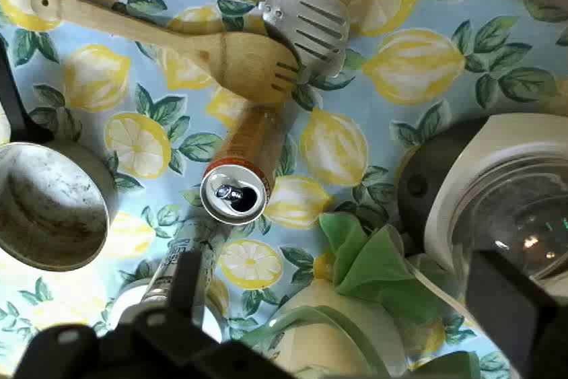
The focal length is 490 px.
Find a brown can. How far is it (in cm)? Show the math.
Location: (238, 182)
Opposite edges: (217, 153), (274, 176)
Size in pixels = sqrt((274 - 217)^2 + (176 - 153)^2) = 61 px
Actual size ≈ 4.9 cm
Depth = focal length * actual size / size in pixels = 490 * 4.9 / 61 = 39.4 cm
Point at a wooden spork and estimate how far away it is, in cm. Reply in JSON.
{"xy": [247, 60], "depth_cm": 48.7}
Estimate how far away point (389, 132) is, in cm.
50.5
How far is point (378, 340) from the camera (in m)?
0.499
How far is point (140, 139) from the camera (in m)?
0.552
